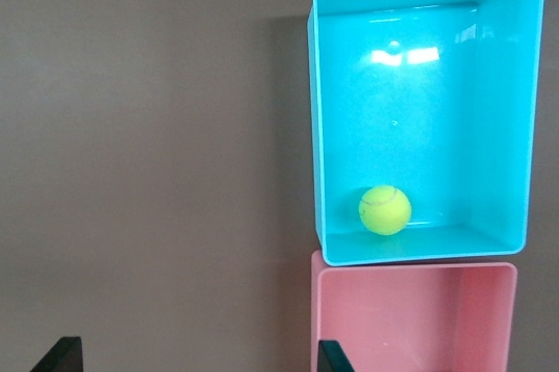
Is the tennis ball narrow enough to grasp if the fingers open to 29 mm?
No.
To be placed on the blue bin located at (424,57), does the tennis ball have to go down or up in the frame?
up
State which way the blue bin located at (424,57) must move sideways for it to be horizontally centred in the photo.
left
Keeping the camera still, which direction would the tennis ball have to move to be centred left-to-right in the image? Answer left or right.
left
